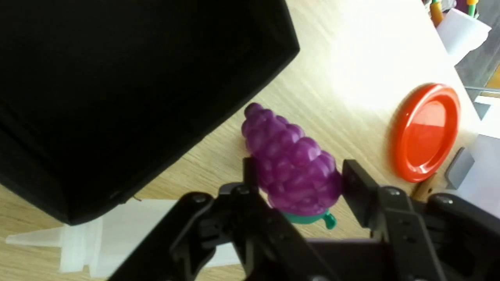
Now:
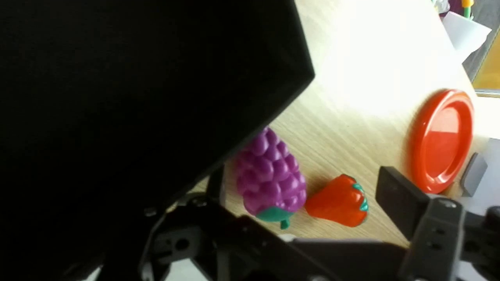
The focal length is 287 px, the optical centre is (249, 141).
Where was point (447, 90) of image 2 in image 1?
[434, 84]
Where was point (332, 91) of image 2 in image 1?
[315, 78]
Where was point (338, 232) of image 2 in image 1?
hidden
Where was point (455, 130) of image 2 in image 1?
[441, 124]
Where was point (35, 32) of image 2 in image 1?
[53, 11]
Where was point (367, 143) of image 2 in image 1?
[349, 128]
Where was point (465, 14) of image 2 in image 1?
[469, 11]
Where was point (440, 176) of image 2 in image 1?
[422, 167]
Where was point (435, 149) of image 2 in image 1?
[419, 140]
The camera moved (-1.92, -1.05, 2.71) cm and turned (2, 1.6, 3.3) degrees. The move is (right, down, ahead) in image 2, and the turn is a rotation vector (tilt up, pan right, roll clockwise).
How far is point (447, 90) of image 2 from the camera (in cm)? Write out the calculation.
In image 1: (434, 84)
Lens distortion: small
With the camera's turn undone = (434, 84) rotated by (-2, -1.6, -3.3) degrees = (418, 85)
Disparity in x = 418 − 447 = -29 px
Pixels from centre = 418 − 249 = 169 px
Depth = (focal length × move right − pixels from centre × move ahead) ÷ disparity = (287 × (-1.92) − 169 × 2.71) ÷ (-29) = (-551.04 − 457.99) ÷ (-29) = -1009.03 ÷ (-29) = 34.8 cm
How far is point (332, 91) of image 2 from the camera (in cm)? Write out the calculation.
In image 1: (315, 78)
Lens distortion: small
With the camera's turn undone = (315, 78) rotated by (-2, -1.6, -3.3) degrees = (303, 85)
Disparity in x = 303 − 332 = -29 px
Pixels from centre = 303 − 249 = 54 px
Depth = (focal length × move right − pixels from centre × move ahead) ÷ disparity = (287 × (-1.92) − 54 × 2.71) ÷ (-29) = (-551.04 − 146.34) ÷ (-29) = -697.38 ÷ (-29) = 24.0 cm
